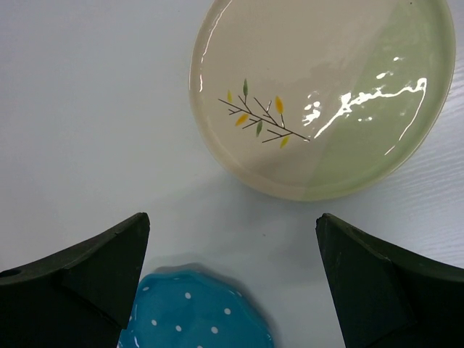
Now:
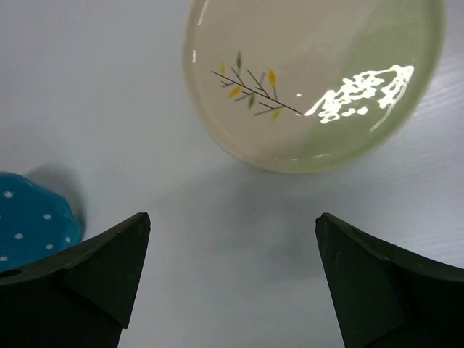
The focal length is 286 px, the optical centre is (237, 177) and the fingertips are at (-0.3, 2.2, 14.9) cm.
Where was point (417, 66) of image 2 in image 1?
[429, 88]
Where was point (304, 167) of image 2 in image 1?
[315, 194]
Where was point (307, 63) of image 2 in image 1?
[315, 85]
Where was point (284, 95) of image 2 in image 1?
[292, 122]
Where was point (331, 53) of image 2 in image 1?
[340, 74]
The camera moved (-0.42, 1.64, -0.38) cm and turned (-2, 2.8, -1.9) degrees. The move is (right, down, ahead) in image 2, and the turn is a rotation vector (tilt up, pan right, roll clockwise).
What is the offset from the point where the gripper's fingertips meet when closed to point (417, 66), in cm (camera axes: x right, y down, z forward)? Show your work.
Match in image 1: (429, 88)
Lens distortion: small
Corrected for the turn = (429, 88) rotated by (2, -2.8, 1.9) degrees = (414, 86)
Shift in y = 86 - 66 = 20 px
Pixels from centre = 86 - 177 = -91 px
Depth = (focal length * move down - pixels from centre * move ahead) / shift = (286 * 1.64 - (-91) * (-0.38)) / 20 = (469.04 - 34.58) / 20 = 434.46 / 20 = 21.7 cm
Right of the camera: about 13.9 cm
Down from the camera: about -8.6 cm
Offset = (right, down, depth) - fingertips = (13.9, -8.6, 21.7) - (-0.3, 2.2, 14.9) = (14.2, -10.8, 6.8) cm
If I closed now, would that point be between the fingertips? no
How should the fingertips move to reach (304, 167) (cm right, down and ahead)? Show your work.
Match in image 1: (315, 194)
Lens distortion: small
Corrected for the turn = (315, 194) rotated by (2, -2.8, 1.9) degrees = (300, 186)
Shift in y = 186 - 167 = 19 px
Pixels from centre = 186 - 177 = 9 px
Depth = (focal length * move down - pixels from centre * move ahead) / shift = (286 * 1.64 - 9 * (-0.38)) / 19 = (469.04 - (-3.42)) / 19 = 472.46 / 19 = 24.9 cm
Right of the camera = (x - centre x) * depth / focal length = (304 - 237) * 24.9 / 286 = 5.8 cm
Down from the camera = (y - centre y) * depth / focal length = (167 - 177) * 24.9 / 286 = -0.9 cm
Offset = (right, down, depth) - fingertips = (5.8, -0.9, 24.9) - (-0.3, 2.2, 14.9) = (6.1, -3.1, 10.0) cm
If I closed now, would that point be between the fingertips? no
